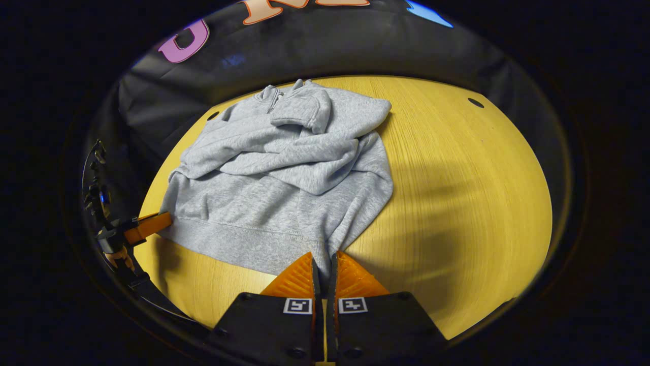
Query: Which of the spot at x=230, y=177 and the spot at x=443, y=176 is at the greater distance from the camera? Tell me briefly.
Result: The spot at x=230, y=177 is the more distant one.
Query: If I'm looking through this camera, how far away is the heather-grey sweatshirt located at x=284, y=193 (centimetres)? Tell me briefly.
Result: The depth is 17.2cm.
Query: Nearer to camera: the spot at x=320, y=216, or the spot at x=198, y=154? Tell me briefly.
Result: The spot at x=320, y=216 is the nearer one.
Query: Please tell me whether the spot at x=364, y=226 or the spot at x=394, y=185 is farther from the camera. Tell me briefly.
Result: Looks like the spot at x=394, y=185.
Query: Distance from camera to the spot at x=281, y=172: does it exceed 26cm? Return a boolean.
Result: False
